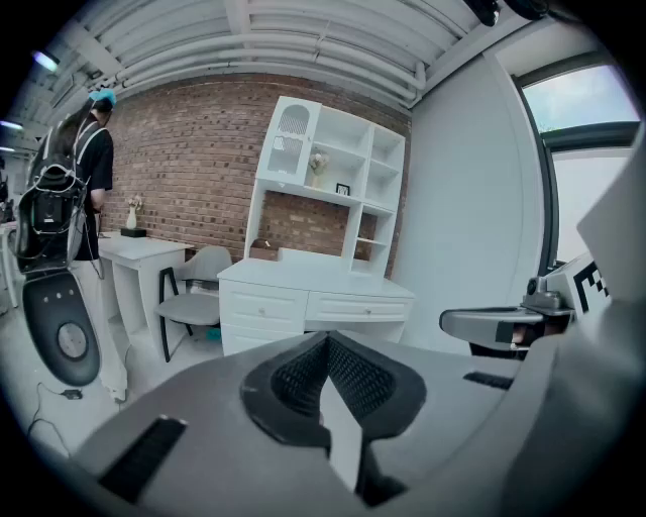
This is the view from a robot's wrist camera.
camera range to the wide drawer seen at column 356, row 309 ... 71.2 cm.
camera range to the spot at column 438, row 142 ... 100.6 cm.
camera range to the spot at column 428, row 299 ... 103.3 cm.
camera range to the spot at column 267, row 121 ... 103.2 cm.
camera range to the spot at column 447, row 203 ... 96.1 cm.
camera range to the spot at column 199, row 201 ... 104.6 cm.
